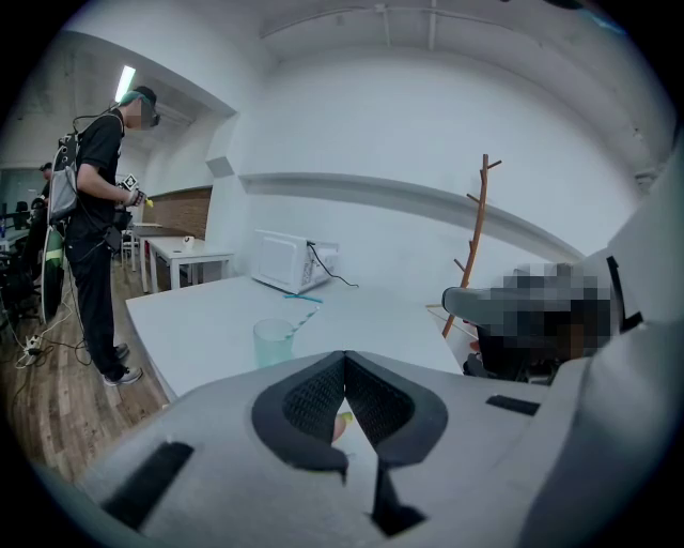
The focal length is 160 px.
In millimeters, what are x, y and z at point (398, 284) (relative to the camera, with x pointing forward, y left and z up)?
(1103, -394, -73)

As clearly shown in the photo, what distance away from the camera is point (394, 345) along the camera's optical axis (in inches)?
18.76

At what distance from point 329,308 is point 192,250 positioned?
4.104ft

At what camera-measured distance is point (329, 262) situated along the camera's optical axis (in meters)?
0.868

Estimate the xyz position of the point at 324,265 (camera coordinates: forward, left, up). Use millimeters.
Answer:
(739, 83, 36)

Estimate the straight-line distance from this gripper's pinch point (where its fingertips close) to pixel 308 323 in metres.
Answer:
0.425

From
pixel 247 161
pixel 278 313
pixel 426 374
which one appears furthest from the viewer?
pixel 247 161

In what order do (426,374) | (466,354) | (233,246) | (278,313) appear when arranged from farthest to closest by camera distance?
(233,246) > (466,354) > (278,313) > (426,374)

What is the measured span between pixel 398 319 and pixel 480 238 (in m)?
0.849

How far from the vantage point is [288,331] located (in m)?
0.303

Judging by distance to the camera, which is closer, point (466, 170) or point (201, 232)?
point (466, 170)

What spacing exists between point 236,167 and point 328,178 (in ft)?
3.133

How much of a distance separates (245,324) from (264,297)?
0.211 m

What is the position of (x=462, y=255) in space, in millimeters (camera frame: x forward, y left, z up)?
(957, -823, 128)

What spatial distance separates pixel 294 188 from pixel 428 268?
123.5 cm

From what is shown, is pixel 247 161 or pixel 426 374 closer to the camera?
pixel 426 374

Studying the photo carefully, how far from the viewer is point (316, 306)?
2.114ft

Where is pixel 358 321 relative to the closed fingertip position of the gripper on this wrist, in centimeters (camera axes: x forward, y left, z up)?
(48.3, -5.3, -12.7)

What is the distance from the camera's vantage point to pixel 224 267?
1366mm

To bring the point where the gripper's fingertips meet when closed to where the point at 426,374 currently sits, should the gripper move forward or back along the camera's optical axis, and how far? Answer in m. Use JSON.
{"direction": "back", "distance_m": 0.035}

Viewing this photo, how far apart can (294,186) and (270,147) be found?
43.4cm

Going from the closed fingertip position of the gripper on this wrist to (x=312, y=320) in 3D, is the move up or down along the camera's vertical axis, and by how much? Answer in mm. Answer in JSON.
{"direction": "down", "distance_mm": 105}

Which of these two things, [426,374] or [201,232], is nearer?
[426,374]

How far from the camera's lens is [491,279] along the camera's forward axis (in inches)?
34.96

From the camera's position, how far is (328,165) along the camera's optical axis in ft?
3.314

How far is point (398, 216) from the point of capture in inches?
41.58

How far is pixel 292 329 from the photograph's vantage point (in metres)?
0.295
